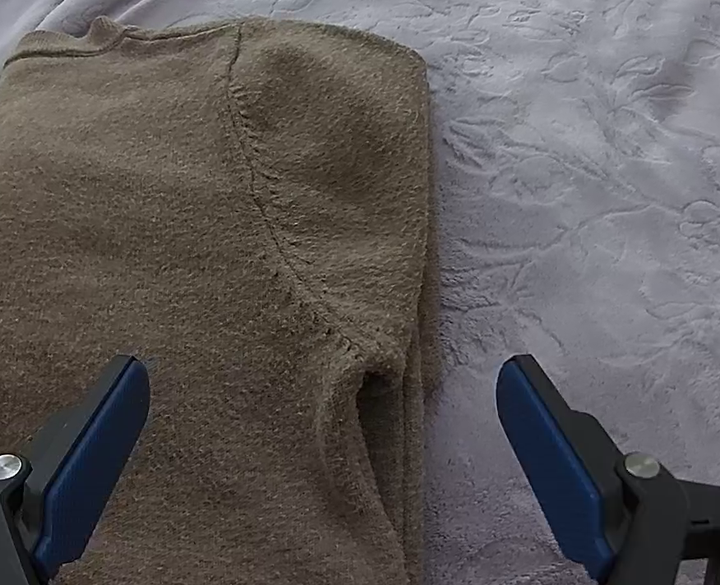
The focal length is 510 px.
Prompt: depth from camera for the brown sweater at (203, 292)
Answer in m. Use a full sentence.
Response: Measured from the camera, the brown sweater at (203, 292) is 0.158 m away.

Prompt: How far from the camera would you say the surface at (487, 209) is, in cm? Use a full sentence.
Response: The estimated depth of the surface at (487, 209) from the camera is 20.3 cm.

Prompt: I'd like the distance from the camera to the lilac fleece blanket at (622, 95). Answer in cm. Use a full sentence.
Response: The depth of the lilac fleece blanket at (622, 95) is 22.4 cm.

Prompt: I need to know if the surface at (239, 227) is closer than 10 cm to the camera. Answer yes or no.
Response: no

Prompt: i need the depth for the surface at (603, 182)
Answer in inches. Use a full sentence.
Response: In camera coordinates, the surface at (603, 182) has a depth of 8.2 in.

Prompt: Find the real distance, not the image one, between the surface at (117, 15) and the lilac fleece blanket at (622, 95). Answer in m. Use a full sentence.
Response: The distance separating the surface at (117, 15) and the lilac fleece blanket at (622, 95) is roughly 0.289 m.

